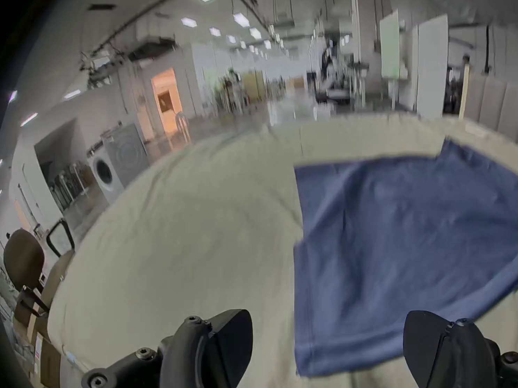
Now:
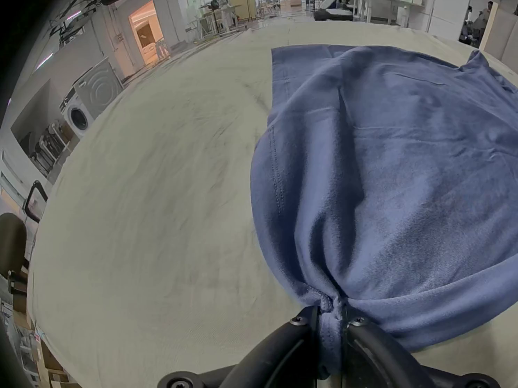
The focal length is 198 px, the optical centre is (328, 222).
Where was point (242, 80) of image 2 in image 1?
[276, 188]
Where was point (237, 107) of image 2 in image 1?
[278, 215]
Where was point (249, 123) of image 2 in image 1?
[291, 229]
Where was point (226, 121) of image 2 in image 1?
[274, 226]
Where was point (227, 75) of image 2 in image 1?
[262, 181]
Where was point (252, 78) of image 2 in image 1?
[283, 188]
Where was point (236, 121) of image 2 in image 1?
[281, 227]
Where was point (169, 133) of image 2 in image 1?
[226, 227]
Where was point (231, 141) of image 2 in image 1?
[281, 243]
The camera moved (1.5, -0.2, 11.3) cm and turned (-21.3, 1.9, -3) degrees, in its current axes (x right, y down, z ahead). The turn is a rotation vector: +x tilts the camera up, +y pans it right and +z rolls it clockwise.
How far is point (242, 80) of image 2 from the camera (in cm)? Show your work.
In image 1: (276, 188)
Lens distortion: too large to triangulate
Depth ≈ 23.0 cm
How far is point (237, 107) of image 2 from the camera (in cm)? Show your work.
In image 1: (278, 215)
Lens distortion: too large to triangulate
Depth ≈ 19.2 cm
